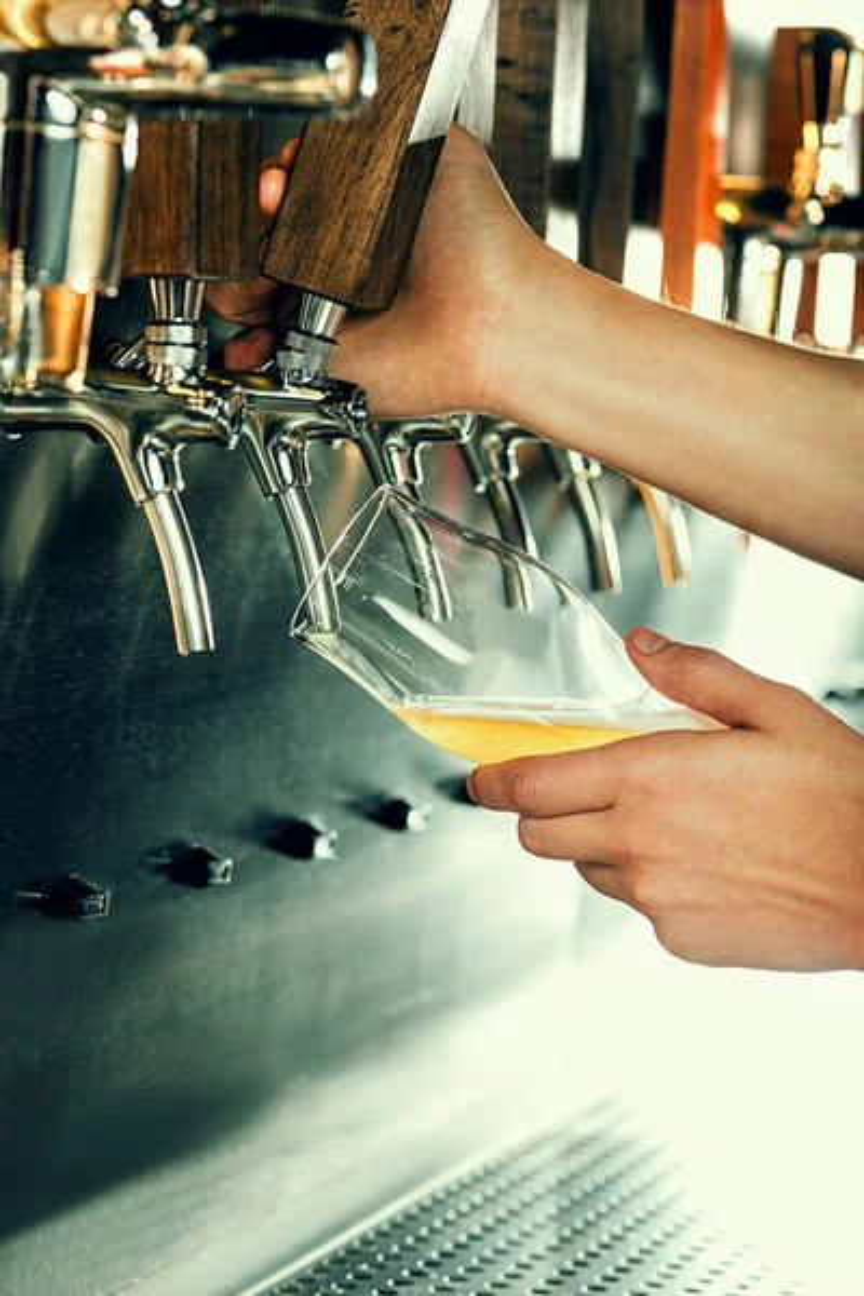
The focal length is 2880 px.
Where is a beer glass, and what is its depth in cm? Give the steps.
Pixel: (474, 638)
Endpoints: (322, 564), (716, 724)
Size in pixels = √((716 - 322)² + (724 - 564)²) = 425 px
Physical size ≈ 15.0 cm
Depth = focal length × physical size / size in pixels = 2880 × 15.0 / 425 = 101.6 cm
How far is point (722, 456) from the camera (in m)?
1.24
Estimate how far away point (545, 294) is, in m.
1.18
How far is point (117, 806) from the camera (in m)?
1.15
